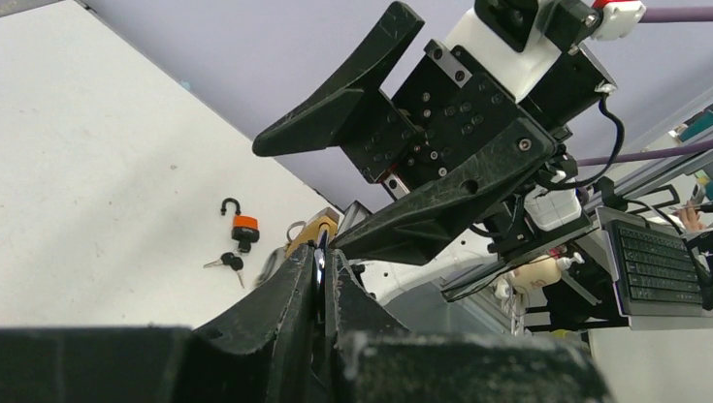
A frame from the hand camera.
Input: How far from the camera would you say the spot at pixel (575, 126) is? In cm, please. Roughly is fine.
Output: 76cm
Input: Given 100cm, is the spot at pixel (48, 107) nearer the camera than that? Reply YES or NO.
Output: YES
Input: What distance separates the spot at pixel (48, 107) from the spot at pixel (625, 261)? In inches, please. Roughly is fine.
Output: 37in
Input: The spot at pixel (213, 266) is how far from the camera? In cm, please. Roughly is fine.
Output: 66cm
